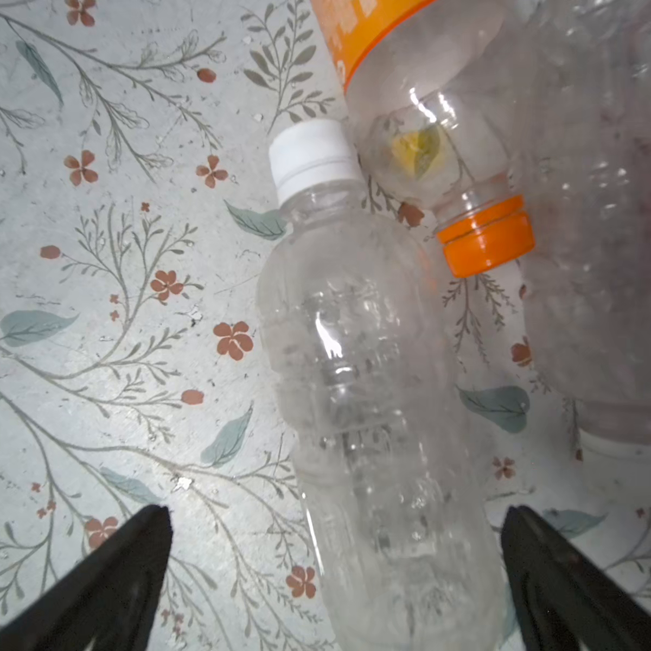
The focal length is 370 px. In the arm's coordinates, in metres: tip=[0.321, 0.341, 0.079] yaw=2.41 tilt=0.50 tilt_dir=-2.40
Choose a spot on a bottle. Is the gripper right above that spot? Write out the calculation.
Bottle: at (420, 55)
Going straight down, the gripper lands at: (326, 444)
Error right in the image ≈ 0.026 m
Error up in the image ≈ 0.121 m
Image right, in the arm's axes = (cos(yaw), sin(yaw)) = (cos(2.41), sin(2.41)) = (-0.744, 0.668)
Image up, in the arm's axes = (-sin(yaw), cos(yaw)) = (-0.668, -0.744)
Move = error right * image right + error up * image up = 0.026 * (-0.744, 0.668) + 0.121 * (-0.668, -0.744) = (-0.100, -0.073) m
Goal = tip + move = (0.321, 0.341) + (-0.100, -0.073) = (0.221, 0.268) m
Length of the move = sqrt((-0.100)^2 + (-0.073)^2) = 0.124 m
Lined up (within 0.02 m)? 0.124 >= 0.02, so no
